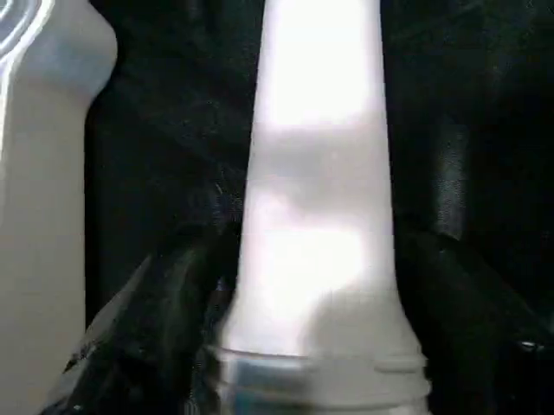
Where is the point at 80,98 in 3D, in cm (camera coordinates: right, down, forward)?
(-8.9, -5.1, 15.6)

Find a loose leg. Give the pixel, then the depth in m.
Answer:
[316,199], 0.082 m

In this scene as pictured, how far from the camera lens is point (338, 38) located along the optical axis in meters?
0.098

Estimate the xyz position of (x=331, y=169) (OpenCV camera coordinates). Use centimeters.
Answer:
(1.4, -1.0, 8.4)

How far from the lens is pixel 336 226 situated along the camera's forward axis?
0.264ft

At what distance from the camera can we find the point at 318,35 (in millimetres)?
98

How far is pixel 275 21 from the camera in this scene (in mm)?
100

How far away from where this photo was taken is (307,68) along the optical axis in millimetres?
95

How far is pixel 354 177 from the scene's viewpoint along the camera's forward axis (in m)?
0.084

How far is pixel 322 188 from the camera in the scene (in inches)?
3.25

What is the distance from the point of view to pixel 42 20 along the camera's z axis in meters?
0.139
